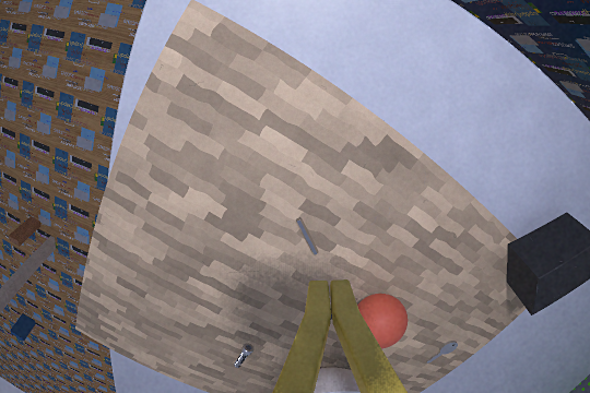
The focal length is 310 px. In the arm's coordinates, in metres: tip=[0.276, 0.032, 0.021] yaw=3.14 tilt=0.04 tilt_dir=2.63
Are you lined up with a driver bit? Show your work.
Driver bit: at (307, 236)
Where the gripper would land: (315, 199)
Gap right in the picture ≈ -0.007 m
Gap up in the picture ≈ -0.029 m
Picture right, in the arm's axes = (cos(yaw), sin(yaw)) = (cos(3.14), sin(3.14)) = (-1.000, 0.002)
Picture up, in the arm's axes = (-sin(yaw), cos(yaw)) = (-0.002, -1.000)
Move = gap right × picture right + gap up × picture up = -0.007 × (-1.000, 0.002) + (-0.029) × (-0.002, -1.000) = (0.007, 0.029) m
Target = tip + move = (0.276, 0.032) + (0.007, 0.029) = (0.283, 0.061) m
Length of the move = √(0.007² + 0.029²) = 0.030 m
Lined up (within 0.02 m)? 0.030 ≥ 0.02, so no
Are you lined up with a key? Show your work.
Key: at (444, 349)
Where the gripper would land: (315, 199)
Gap right in the picture ≈ 0.161 m
Gap up in the picture ≈ -0.214 m
Picture right, in the arm's axes = (cos(yaw), sin(yaw)) = (cos(3.14), sin(3.14)) = (-1.000, 0.002)
Picture up, in the arm's axes = (-sin(yaw), cos(yaw)) = (-0.002, -1.000)
Move = gap right × picture right + gap up × picture up = 0.161 × (-1.000, 0.002) + (-0.214) × (-0.002, -1.000) = (-0.161, 0.214) m
Target = tip + move = (0.276, 0.032) + (-0.161, 0.214) = (0.115, 0.246) m
Length of the move = √((-0.161)² + 0.214²) = 0.268 m
Lined up (within 0.02 m)? 0.268 ≥ 0.02, so no
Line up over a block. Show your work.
Block: at (551, 262)
Where the gripper would land: (315, 199)
Gap right in the picture ≈ 0.213 m
Gap up in the picture ≈ -0.049 m
Picture right, in the arm's axes = (cos(yaw), sin(yaw)) = (cos(3.14), sin(3.14)) = (-1.000, 0.002)
Picture up, in the arm's axes = (-sin(yaw), cos(yaw)) = (-0.002, -1.000)
Move = gap right × picture right + gap up × picture up = 0.213 × (-1.000, 0.002) + (-0.049) × (-0.002, -1.000) = (-0.213, 0.049) m
Target = tip + move = (0.276, 0.032) + (-0.213, 0.049) = (0.063, 0.081) m
Length of the move = √((-0.213)² + 0.049²) = 0.219 m
Lined up to begin with (within 0.02 m)? 0.219 ≥ 0.02, so no
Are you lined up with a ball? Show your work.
Ball: at (385, 318)
Where the gripper would land: (315, 199)
Gap right in the picture ≈ 0.054 m
Gap up in the picture ≈ -0.091 m
Picture right, in the arm's axes = (cos(yaw), sin(yaw)) = (cos(3.14), sin(3.14)) = (-1.000, 0.002)
Picture up, in the arm's axes = (-sin(yaw), cos(yaw)) = (-0.002, -1.000)
Move = gap right × picture right + gap up × picture up = 0.054 × (-1.000, 0.002) + (-0.091) × (-0.002, -1.000) = (-0.054, 0.091) m
Target = tip + move = (0.276, 0.032) + (-0.054, 0.091) = (0.222, 0.123) m
Length of the move = √((-0.054)² + 0.091²) = 0.106 m
Lined up (within 0.02 m)? 0.106 ≥ 0.02, so no
